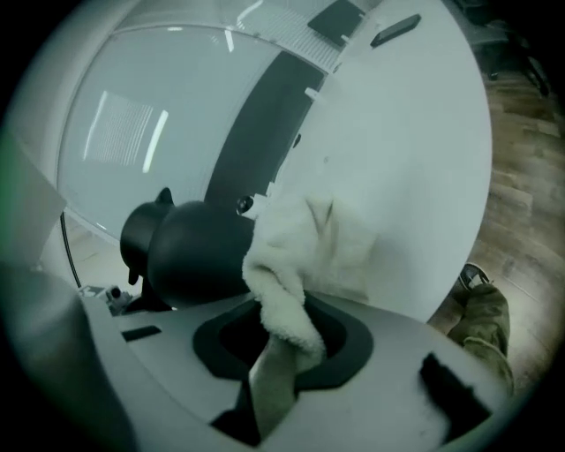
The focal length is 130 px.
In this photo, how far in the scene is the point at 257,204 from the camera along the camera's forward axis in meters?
0.409

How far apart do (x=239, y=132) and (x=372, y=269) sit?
1.988 feet

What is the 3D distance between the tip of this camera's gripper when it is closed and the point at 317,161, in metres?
0.240

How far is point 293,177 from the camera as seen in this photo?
0.350m

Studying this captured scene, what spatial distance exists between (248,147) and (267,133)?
0.102m

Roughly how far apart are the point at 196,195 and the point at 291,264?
630 mm

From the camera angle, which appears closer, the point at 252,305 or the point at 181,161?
the point at 252,305

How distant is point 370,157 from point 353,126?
0.092 metres

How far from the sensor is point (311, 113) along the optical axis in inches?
17.18

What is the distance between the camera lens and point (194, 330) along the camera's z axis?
0.143ft

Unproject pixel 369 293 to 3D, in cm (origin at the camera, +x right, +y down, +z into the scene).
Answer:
(6.6, 5.3, 8.8)

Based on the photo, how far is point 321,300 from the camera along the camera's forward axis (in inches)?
3.16

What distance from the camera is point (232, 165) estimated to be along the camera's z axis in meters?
0.497

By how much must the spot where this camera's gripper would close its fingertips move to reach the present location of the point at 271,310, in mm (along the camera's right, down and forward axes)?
(-2, 1, -29)

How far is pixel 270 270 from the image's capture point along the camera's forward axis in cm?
9.7

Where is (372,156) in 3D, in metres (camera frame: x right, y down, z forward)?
(0.096, -0.076, 0.120)

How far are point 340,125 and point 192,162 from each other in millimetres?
596

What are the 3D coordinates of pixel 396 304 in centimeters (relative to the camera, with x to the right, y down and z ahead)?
(7.2, 5.0, 6.3)

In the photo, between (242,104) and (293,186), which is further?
(242,104)

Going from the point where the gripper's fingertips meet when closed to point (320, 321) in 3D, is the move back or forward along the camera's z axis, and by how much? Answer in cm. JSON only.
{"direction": "back", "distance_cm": 3.2}

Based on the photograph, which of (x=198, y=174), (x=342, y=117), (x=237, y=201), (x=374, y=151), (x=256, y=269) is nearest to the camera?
(x=256, y=269)

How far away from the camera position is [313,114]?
39.6cm

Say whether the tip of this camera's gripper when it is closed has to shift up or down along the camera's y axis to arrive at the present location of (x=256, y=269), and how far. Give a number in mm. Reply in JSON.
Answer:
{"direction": "up", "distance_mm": 20}

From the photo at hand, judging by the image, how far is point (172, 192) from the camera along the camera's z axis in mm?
503

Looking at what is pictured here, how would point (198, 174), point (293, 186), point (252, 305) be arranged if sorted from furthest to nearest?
point (198, 174) → point (293, 186) → point (252, 305)

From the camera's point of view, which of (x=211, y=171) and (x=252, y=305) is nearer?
(x=252, y=305)

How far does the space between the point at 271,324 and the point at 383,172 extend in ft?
0.505
